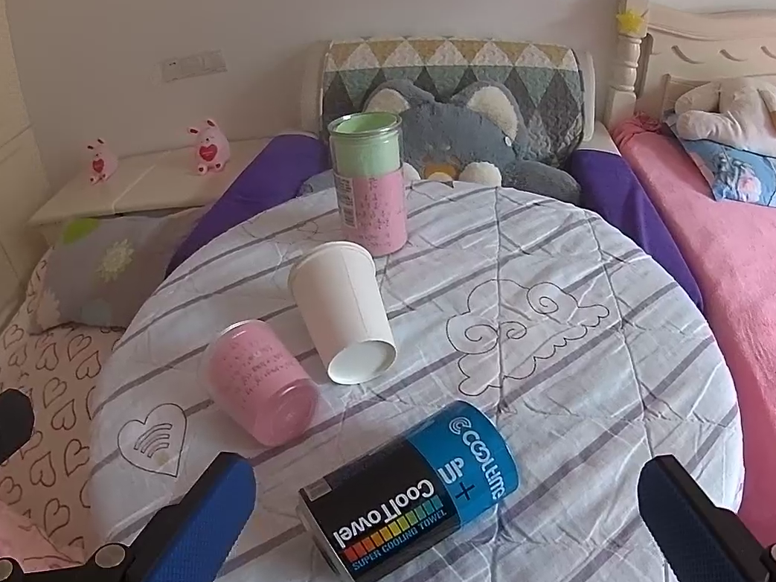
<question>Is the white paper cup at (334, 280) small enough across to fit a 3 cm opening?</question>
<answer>no</answer>
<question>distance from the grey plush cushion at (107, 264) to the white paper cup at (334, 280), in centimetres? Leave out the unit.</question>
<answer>102.0</answer>
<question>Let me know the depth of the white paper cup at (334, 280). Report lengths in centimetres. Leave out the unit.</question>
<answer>33.3</answer>
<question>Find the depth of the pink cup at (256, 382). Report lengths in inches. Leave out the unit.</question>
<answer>10.7</answer>
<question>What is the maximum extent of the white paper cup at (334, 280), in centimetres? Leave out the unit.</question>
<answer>10.9</answer>
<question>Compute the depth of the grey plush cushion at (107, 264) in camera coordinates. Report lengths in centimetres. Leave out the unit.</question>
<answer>95.6</answer>
